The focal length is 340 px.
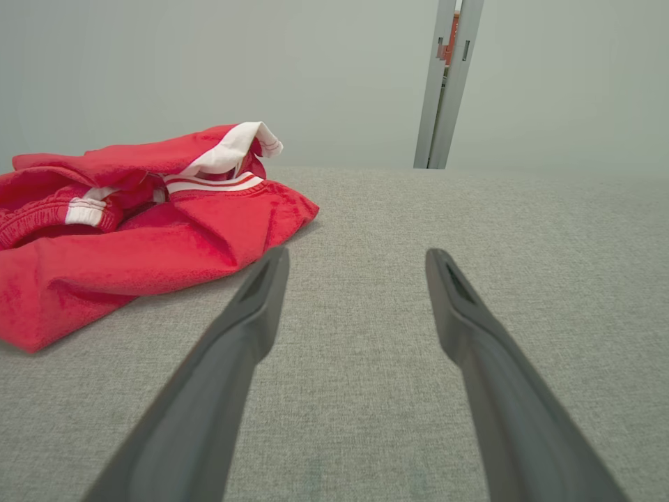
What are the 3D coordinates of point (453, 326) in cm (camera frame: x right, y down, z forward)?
(2.9, 1.8, 8.1)

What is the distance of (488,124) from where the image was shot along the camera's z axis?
696 mm

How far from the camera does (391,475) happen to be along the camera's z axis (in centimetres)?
16.2

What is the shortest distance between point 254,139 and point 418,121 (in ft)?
1.557

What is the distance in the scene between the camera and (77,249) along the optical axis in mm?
229

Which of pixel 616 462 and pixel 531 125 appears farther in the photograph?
pixel 531 125

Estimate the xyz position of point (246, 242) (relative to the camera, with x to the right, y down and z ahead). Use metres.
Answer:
(-0.065, -0.006, 0.252)

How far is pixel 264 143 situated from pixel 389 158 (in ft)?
1.537

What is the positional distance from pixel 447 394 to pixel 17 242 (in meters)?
0.322

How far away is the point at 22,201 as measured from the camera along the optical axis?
25.7 cm

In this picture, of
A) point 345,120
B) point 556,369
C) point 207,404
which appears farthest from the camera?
point 345,120

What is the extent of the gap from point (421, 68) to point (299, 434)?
66.1 centimetres

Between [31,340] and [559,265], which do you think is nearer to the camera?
[31,340]

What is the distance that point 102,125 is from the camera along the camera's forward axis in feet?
2.274

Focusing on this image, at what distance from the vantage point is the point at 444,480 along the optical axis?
0.161 metres

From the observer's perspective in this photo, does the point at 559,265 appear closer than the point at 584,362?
No

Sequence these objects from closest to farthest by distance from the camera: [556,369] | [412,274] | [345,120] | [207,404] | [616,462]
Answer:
[207,404] < [616,462] < [556,369] < [412,274] < [345,120]

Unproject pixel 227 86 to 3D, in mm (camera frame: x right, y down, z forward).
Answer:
(-207, -320, 651)

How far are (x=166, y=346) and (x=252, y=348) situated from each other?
0.162 metres

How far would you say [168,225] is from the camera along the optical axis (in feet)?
0.894

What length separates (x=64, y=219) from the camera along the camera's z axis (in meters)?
0.245

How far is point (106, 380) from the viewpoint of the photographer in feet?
0.642

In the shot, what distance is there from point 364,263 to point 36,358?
0.728 feet
